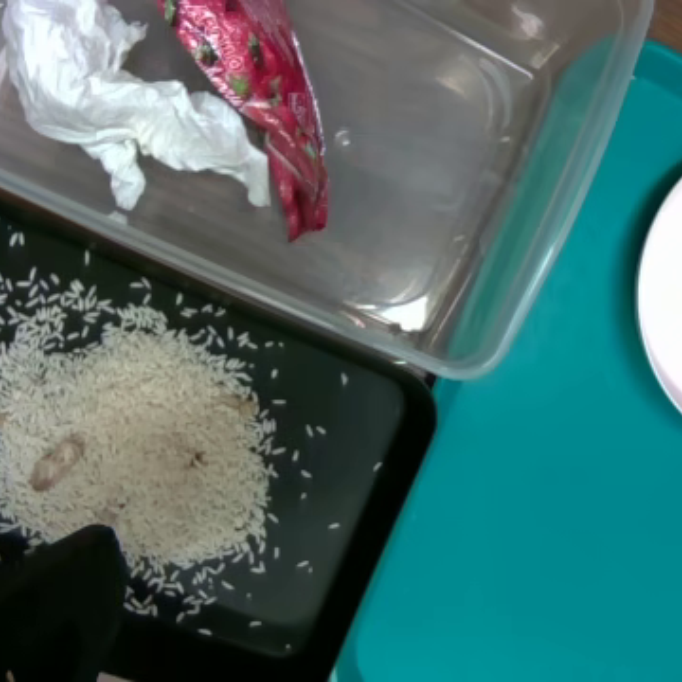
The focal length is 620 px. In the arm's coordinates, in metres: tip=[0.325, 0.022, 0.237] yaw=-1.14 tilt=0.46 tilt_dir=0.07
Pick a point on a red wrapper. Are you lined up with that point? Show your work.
Red wrapper: at (235, 31)
Spot straight below the gripper: (343, 391)
Offset right in the picture: about -0.053 m
Offset up in the picture: about 0.171 m
Picture right, in the arm's axes = (cos(yaw), sin(yaw)) = (cos(-1.14), sin(-1.14)) = (0.418, -0.909)
Picture up, in the arm's axes = (-sin(yaw), cos(yaw)) = (0.909, 0.418)
Move = offset right * picture right + offset up * picture up = -0.053 * (0.418, -0.909) + 0.171 * (0.909, 0.418) = (0.133, 0.120) m
New position = tip + move = (0.325, 0.022) + (0.133, 0.120) = (0.458, 0.142) m
Length of the move = sqrt(0.133^2 + 0.120^2) = 0.179 m
Lined up (within 0.02 m)? 0.179 >= 0.02, so no
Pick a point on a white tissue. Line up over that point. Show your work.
White tissue: at (91, 107)
Spot straight below the gripper: (343, 391)
Offset right in the picture: about -0.112 m
Offset up in the picture: about 0.130 m
Picture right, in the arm's axes = (cos(yaw), sin(yaw)) = (cos(-1.14), sin(-1.14)) = (0.418, -0.909)
Picture up, in the arm's axes = (-sin(yaw), cos(yaw)) = (0.909, 0.418)
Move = offset right * picture right + offset up * picture up = -0.112 * (0.418, -0.909) + 0.130 * (0.909, 0.418) = (0.071, 0.156) m
New position = tip + move = (0.325, 0.022) + (0.071, 0.156) = (0.396, 0.178) m
Length of the move = sqrt(0.071^2 + 0.156^2) = 0.171 m
Already lined up (within 0.02 m)? 0.171 >= 0.02, so no
